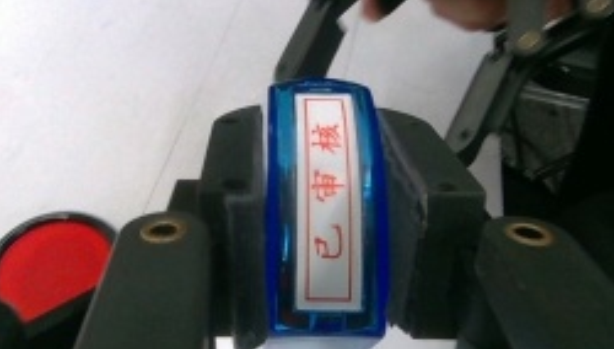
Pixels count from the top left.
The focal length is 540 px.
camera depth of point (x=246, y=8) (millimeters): 414
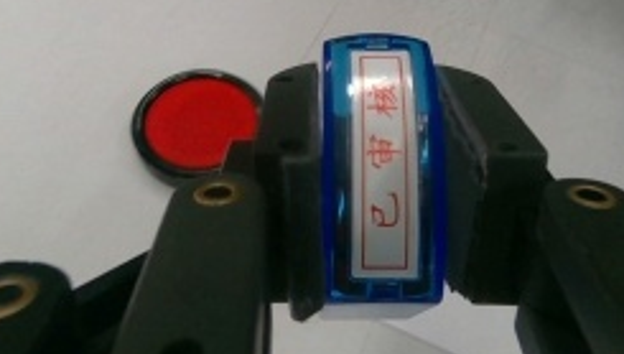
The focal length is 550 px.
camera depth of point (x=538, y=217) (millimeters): 80
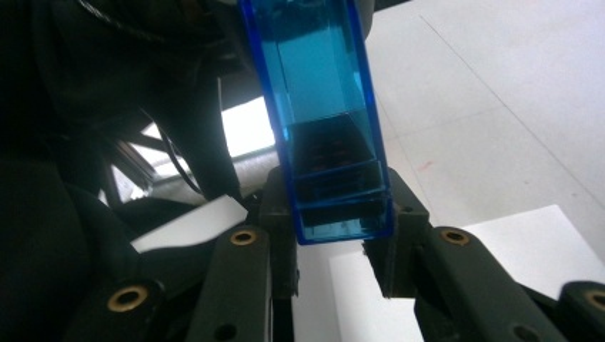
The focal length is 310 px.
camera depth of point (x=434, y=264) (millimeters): 66
